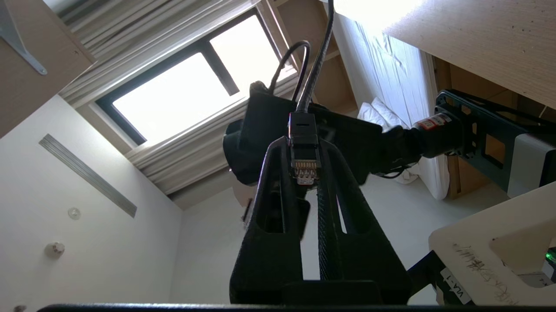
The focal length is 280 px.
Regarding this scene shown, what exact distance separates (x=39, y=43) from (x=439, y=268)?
1022 mm

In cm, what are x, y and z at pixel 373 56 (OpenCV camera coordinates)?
(58.1, -59.9, 172.6)

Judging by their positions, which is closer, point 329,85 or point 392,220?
point 392,220

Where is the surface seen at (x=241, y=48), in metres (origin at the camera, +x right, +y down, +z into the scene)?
(-0.321, -0.905, 2.407)

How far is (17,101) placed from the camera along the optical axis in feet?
2.077

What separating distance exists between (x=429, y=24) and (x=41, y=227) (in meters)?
2.018

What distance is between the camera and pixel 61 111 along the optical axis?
2.082 m

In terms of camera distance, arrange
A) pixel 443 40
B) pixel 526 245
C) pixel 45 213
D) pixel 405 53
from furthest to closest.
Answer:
pixel 45 213 > pixel 405 53 > pixel 443 40 > pixel 526 245

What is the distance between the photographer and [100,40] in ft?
6.606

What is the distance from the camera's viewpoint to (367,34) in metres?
1.657

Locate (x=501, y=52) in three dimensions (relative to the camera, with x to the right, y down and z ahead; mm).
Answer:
(302, -138, 379)

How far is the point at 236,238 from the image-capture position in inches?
94.28

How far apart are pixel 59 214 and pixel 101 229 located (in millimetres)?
293

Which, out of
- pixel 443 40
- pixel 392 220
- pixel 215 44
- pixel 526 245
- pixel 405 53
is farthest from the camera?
pixel 215 44

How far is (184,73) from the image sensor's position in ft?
7.954

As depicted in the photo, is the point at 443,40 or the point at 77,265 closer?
the point at 443,40

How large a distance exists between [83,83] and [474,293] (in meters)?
2.636

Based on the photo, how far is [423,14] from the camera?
51.7cm

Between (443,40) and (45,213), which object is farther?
(45,213)

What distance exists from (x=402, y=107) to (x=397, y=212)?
78.2 cm

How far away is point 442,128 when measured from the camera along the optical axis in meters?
0.554

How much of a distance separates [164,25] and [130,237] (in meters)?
1.596

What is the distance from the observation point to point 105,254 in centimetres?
184.5
